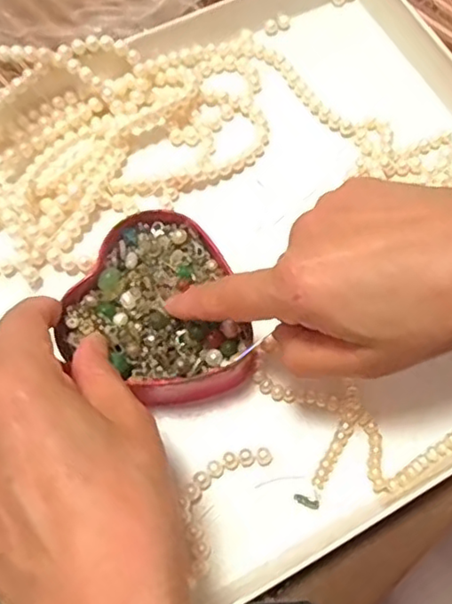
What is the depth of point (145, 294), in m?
0.295
